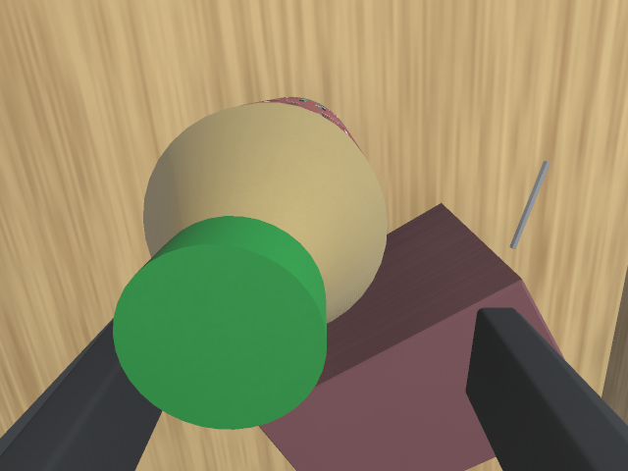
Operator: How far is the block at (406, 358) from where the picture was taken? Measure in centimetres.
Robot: 14.0 centimetres
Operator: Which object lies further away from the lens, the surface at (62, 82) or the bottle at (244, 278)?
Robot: the surface at (62, 82)
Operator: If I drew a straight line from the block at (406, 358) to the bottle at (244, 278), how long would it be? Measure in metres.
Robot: 0.100 metres
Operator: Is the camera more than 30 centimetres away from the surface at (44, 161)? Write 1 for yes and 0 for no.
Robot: 0
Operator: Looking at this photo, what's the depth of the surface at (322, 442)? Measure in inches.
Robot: 6.0 inches
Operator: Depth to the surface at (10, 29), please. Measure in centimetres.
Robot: 19.7 centimetres
